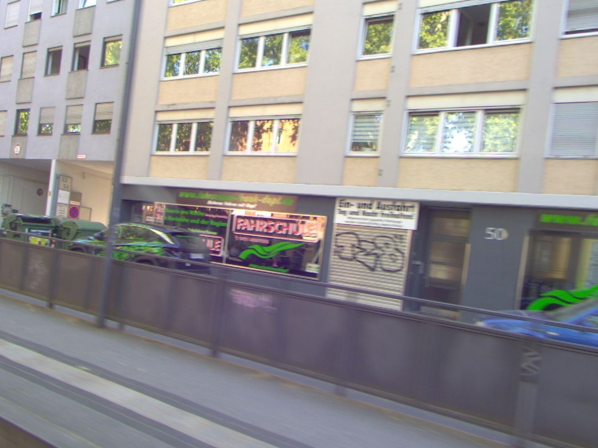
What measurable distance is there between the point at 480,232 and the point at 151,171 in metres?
11.8

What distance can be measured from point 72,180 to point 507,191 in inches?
722

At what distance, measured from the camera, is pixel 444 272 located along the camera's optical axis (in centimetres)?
1364

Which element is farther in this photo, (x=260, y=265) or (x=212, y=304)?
(x=260, y=265)

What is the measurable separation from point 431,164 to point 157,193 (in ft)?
32.9

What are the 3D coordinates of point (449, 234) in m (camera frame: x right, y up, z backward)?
(4.28, -0.32, -13.66)

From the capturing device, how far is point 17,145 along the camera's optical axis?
21627mm

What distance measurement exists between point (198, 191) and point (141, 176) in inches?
111

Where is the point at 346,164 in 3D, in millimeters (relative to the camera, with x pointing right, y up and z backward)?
(1383, 1682, -13976)

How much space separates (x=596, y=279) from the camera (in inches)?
454

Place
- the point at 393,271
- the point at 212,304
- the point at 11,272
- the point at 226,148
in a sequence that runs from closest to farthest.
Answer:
1. the point at 212,304
2. the point at 11,272
3. the point at 393,271
4. the point at 226,148

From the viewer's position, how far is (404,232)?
13182 mm

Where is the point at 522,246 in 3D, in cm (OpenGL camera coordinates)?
(543, -55, -1180)

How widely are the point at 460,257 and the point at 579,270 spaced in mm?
2915

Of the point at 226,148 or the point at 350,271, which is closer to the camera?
the point at 350,271

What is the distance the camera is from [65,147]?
19898 mm

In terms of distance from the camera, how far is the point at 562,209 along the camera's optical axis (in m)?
11.6

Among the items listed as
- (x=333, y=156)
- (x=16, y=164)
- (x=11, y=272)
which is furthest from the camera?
(x=16, y=164)

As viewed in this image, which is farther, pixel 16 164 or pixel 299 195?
pixel 16 164

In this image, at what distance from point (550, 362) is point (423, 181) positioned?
9.82m

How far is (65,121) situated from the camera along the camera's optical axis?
20.2 m

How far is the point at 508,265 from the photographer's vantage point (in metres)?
11.9

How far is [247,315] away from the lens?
15.1ft
